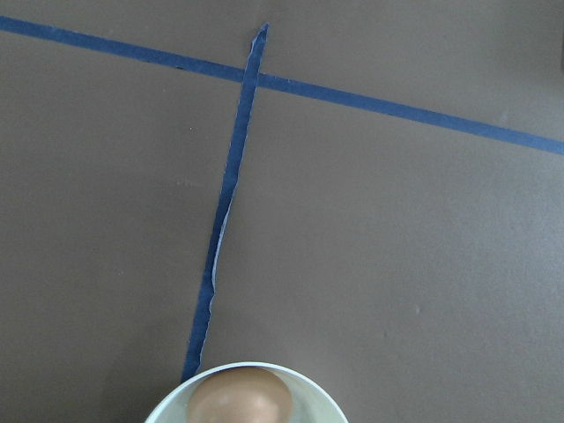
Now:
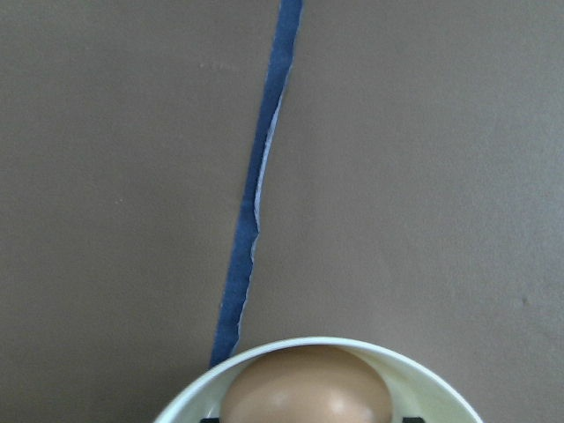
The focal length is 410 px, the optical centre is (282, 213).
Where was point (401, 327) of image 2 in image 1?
[306, 354]
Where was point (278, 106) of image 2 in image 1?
[228, 210]
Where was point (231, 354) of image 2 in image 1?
[195, 374]
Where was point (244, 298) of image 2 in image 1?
[204, 337]
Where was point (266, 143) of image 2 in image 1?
[220, 234]
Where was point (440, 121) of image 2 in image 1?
[332, 219]
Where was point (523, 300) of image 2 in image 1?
[384, 334]
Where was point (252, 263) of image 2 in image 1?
[210, 313]
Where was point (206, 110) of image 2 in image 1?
[180, 212]
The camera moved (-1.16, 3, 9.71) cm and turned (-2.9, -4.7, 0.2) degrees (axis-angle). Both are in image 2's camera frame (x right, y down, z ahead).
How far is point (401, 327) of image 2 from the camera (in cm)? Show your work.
Same point in image 1: (306, 354)
Lens distortion: small
With the camera's turn undone = (306, 354) rotated by (2.9, 4.7, -0.2) degrees = (340, 332)
Disparity in x = 340 - 401 = -61 px
Pixels from centre = 340 - 282 = 58 px
Depth = (focal length × move right - pixels from centre × move ahead) / disparity = (410 × (-1.16) - 58 × 9.71) / (-61) = (-475.6 - 563.18) / (-61) = -1038.78 / (-61) = 17.0 cm
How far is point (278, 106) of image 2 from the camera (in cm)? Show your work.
Same point in image 1: (228, 210)
Lens distortion: small
With the camera's turn undone = (228, 210) rotated by (2.9, 4.7, -0.2) degrees = (262, 189)
Disparity in y = 189 - 106 = 83 px
Pixels from centre = 189 - 213 = -24 px
Depth = (focal length × move down - pixels from centre × move ahead) / disparity = (410 × 3 - (-24) × 9.71) / 83 = (1230 - (-233.04)) / 83 = 1463.04 / 83 = 17.6 cm
